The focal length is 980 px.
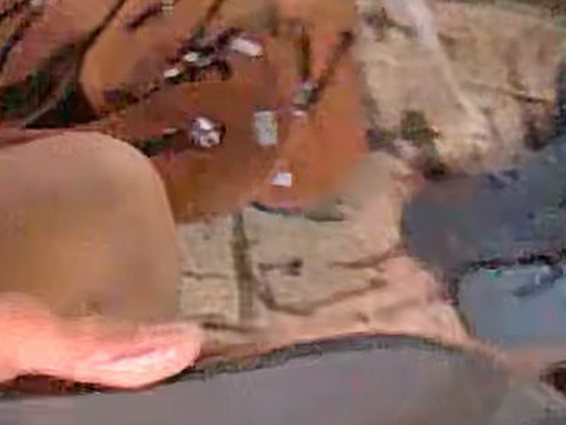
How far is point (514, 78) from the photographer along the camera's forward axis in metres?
0.872

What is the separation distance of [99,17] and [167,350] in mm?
486

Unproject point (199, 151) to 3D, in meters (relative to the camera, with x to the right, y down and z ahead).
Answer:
(-0.060, -0.042, 0.681)

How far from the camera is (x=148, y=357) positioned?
0.290 m

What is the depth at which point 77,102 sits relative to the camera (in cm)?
69.6

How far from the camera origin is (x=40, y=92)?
69.5 cm

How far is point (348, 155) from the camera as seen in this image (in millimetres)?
778

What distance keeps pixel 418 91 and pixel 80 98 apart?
0.304 m

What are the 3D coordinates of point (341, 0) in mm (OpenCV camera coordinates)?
(47, -184, 883)

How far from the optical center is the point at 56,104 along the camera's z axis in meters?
0.693

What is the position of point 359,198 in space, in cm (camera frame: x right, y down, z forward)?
(5.5, -1.1, 77.8)

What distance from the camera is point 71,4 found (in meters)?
0.718

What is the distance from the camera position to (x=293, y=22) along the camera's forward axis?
856 mm

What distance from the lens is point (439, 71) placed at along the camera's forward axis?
2.866 feet
